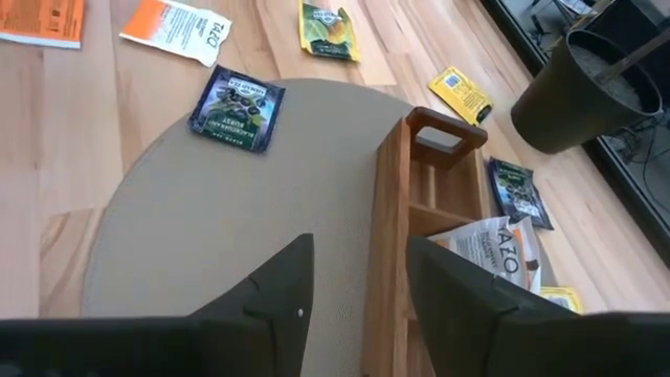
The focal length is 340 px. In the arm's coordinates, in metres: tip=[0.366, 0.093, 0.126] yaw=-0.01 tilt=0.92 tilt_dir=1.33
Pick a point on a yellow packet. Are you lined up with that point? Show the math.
Yellow packet: pixel (450, 85)
Going straight down, the gripper lands at: (288, 319)
Offset right in the picture: about 0.177 m
Offset up in the picture: about 0.272 m
Picture right, in the arm's axes = (cos(yaw), sin(yaw)) = (cos(-0.01), sin(-0.01)) = (1.000, -0.010)
Picture up, in the arm's axes = (-sin(yaw), cos(yaw)) = (0.010, 1.000)
Move = offset right * picture right + offset up * picture up = 0.177 * (1.000, -0.010) + 0.272 * (0.010, 1.000) = (0.180, 0.270) m
Target = tip + move = (0.366, 0.093) + (0.180, 0.270) = (0.546, 0.363) m
Distance to move = sqrt(0.180^2 + 0.270^2) = 0.324 m
Lined up (within 0.02 m)? 0.324 >= 0.02, so no
